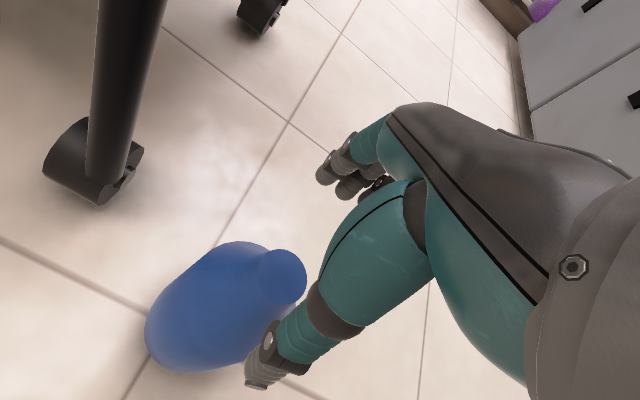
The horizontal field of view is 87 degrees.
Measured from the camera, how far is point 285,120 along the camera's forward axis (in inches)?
26.47

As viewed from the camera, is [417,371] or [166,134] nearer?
[166,134]

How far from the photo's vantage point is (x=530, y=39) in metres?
1.61

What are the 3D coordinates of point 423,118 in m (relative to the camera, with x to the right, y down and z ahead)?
(0.033, -0.026, 0.109)

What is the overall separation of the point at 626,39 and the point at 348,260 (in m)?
1.53

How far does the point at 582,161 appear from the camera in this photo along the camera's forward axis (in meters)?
0.07

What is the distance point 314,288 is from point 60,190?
1.407ft

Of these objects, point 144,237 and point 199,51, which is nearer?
point 144,237

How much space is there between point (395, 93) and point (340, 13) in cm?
28.3

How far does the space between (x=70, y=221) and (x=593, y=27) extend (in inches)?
68.30

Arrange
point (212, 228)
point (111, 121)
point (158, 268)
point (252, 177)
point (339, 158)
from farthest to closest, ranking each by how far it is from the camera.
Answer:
point (252, 177) > point (212, 228) > point (158, 268) > point (111, 121) > point (339, 158)

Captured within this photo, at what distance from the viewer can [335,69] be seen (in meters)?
0.85

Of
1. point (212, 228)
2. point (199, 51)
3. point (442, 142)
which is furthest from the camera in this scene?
point (199, 51)

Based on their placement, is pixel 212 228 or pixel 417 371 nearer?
pixel 212 228

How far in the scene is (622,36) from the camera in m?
1.14

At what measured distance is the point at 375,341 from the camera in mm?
570

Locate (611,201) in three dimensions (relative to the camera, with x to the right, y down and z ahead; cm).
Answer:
(4.3, 0.0, 5.0)

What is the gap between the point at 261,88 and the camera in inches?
26.49

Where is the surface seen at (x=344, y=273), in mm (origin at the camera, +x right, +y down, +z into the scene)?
(7, 21, 98)

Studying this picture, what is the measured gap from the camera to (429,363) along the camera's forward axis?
2.018 feet

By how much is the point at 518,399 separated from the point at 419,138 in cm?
83.7

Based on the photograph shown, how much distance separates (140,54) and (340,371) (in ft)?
1.57

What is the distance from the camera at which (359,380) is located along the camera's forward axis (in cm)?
52.3
